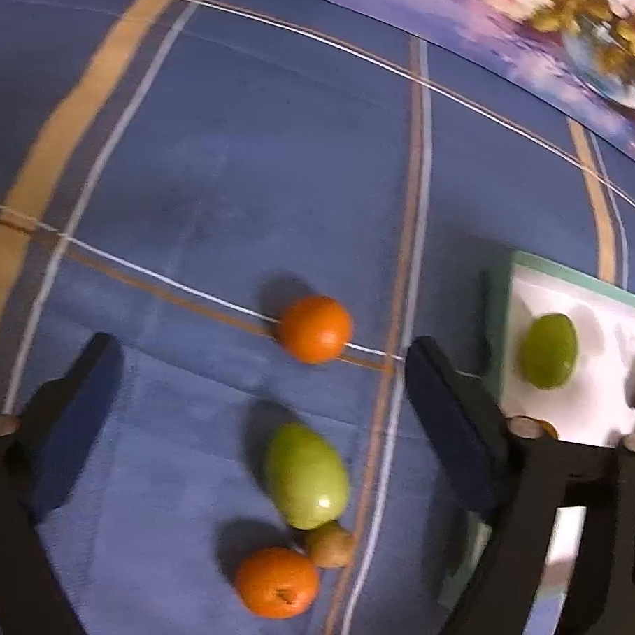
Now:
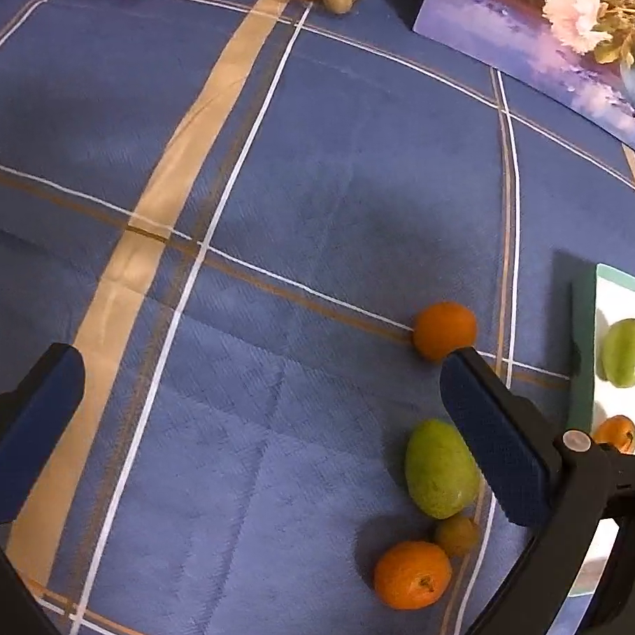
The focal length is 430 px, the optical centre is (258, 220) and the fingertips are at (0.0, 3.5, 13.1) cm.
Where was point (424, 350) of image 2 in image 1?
[296, 346]
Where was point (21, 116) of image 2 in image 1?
out of view
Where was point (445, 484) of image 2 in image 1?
[298, 495]
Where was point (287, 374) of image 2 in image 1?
[141, 368]
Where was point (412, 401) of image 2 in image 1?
[279, 401]
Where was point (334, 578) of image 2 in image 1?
[196, 577]
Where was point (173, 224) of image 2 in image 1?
[39, 215]
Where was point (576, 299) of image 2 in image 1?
[492, 290]
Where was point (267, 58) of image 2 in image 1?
[154, 38]
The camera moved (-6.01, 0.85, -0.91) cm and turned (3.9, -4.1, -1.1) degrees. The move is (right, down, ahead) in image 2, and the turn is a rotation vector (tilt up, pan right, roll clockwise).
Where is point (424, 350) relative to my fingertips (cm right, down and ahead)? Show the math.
Same point in image 1: (296, 346)
Lens distortion: too large to triangulate
Depth ≈ 20.8 cm
Right of the camera ≈ 8.8 cm
Down from the camera ≈ 6.9 cm
From the fingertips = (right, down, depth) - fingertips = (8.8, 6.9, 20.8) - (0.0, 3.5, 13.1) = (8.8, 3.4, 7.7) cm
Between the fingers? no
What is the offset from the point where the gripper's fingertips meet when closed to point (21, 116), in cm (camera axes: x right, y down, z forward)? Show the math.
Same point in image 1: out of view, so can't triangulate
Depth ≈ 26.0 cm
Right of the camera ≈ -16.5 cm
Down from the camera ≈ -7.3 cm
From the fingertips = (right, down, depth) - fingertips = (-16.5, -7.3, 26.0) - (0.0, 3.5, 13.1) = (-16.5, -10.8, 12.9) cm
Between the fingers? no
